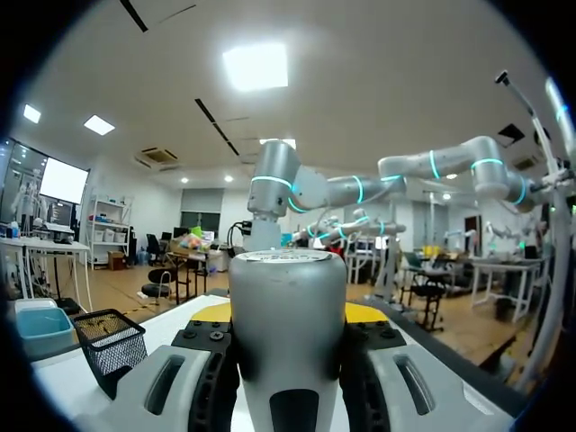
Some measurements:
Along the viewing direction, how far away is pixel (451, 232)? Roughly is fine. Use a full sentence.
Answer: The distance from the camera to pixel (451, 232) is 149 in.
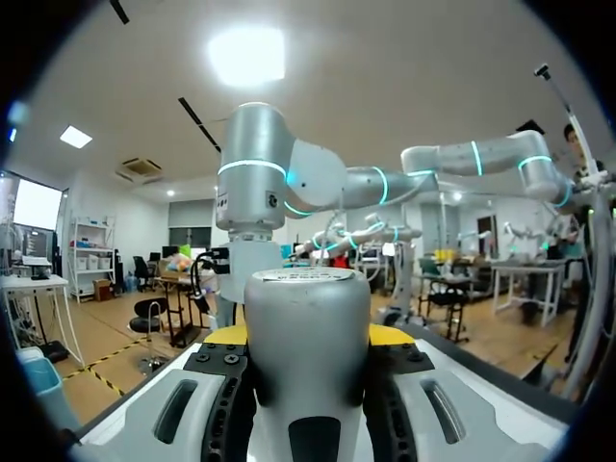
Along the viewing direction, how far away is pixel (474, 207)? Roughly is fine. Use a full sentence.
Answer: The distance from the camera to pixel (474, 207) is 164 in.
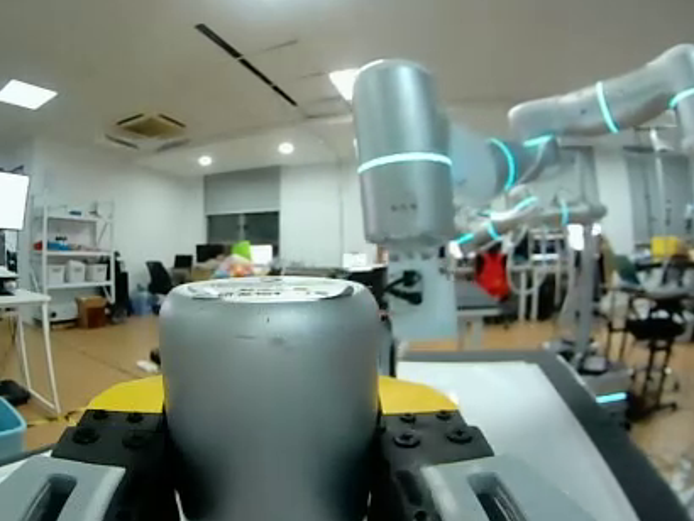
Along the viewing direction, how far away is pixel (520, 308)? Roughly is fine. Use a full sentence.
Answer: The distance from the camera to pixel (520, 308) is 174 in.
